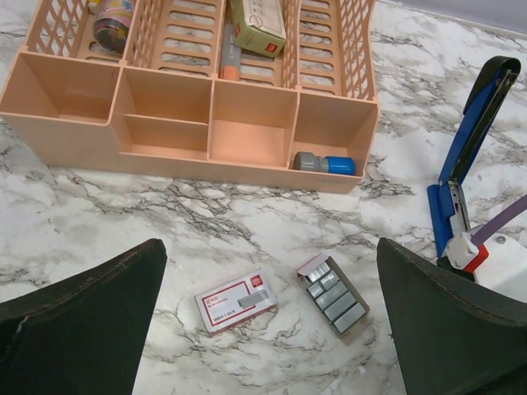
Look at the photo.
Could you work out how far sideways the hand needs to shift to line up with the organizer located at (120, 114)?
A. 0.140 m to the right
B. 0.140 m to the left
B. 0.140 m to the left
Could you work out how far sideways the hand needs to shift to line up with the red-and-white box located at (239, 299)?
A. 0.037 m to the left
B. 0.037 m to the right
A. 0.037 m to the left
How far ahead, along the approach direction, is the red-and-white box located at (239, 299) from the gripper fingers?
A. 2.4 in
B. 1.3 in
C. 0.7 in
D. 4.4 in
A. 2.4 in
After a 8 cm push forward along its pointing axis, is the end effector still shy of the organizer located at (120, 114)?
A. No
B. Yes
B. Yes
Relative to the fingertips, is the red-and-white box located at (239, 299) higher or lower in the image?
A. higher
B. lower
B. lower
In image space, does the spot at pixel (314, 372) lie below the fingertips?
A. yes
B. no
A. yes
